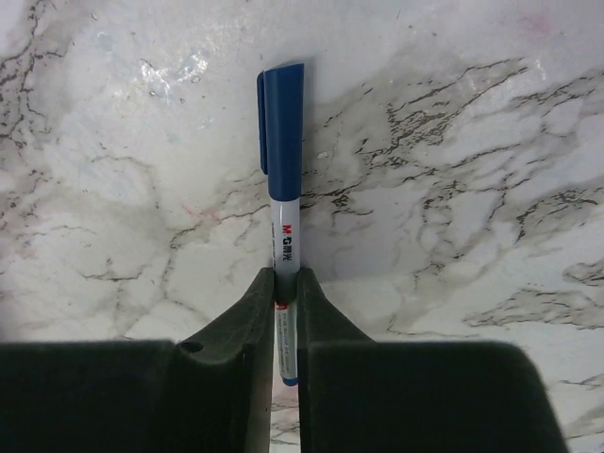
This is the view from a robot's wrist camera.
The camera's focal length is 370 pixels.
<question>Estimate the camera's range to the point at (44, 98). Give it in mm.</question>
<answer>about 124 mm</answer>
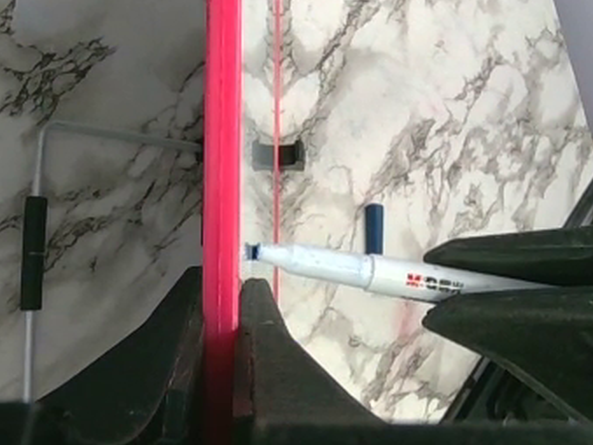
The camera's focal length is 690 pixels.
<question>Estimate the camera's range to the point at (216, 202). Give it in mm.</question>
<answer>about 111 mm</answer>
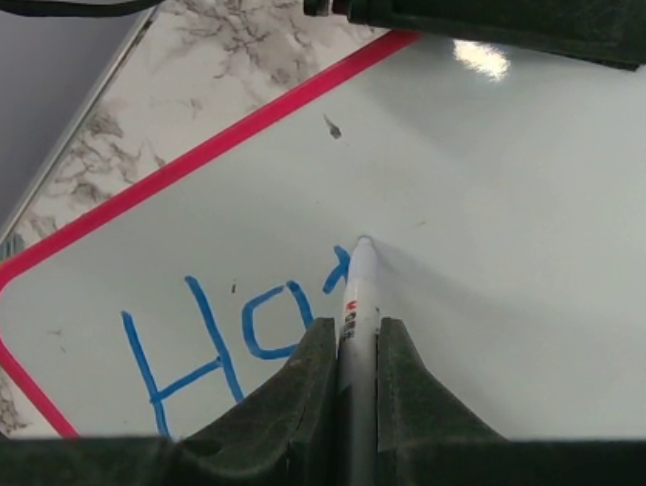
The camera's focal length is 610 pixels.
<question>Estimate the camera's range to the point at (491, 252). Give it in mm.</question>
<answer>about 189 mm</answer>
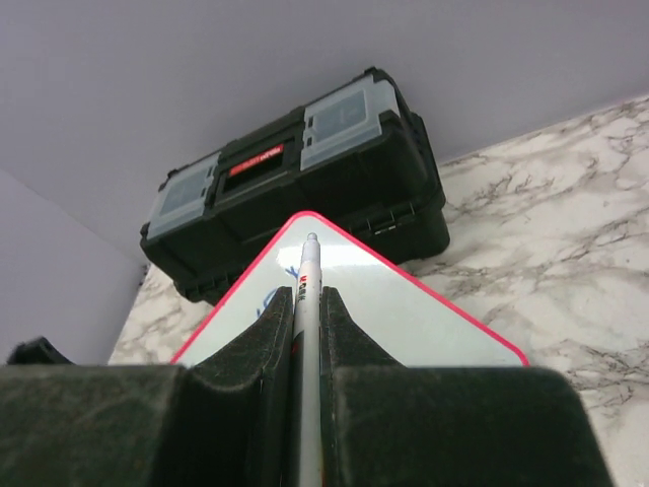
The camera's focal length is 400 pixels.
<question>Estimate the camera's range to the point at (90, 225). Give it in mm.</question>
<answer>about 880 mm</answer>
